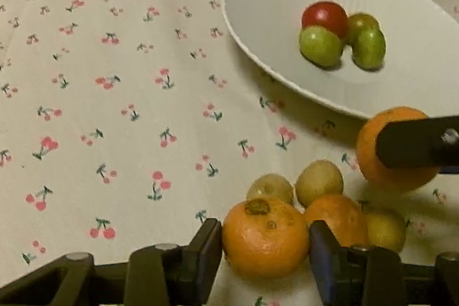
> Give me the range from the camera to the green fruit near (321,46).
28.9 cm
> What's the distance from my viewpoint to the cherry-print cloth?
22.9 cm
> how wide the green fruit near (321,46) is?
3.5 cm
